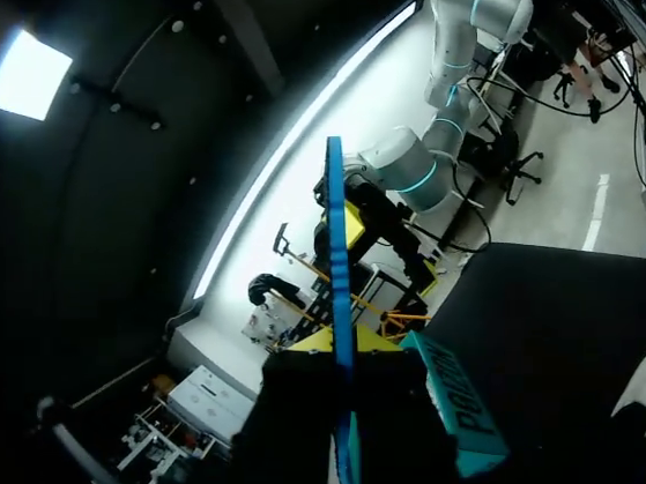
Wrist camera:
Depth comparison of point (439, 300) and point (320, 56): the farther is point (320, 56).
Depth comparison of point (296, 290) and point (542, 277): the farther is point (296, 290).
Depth comparison of point (220, 414) and point (255, 386): the farther is point (255, 386).
Seen from the camera, point (220, 64) lies at a depth of 6.8 feet.
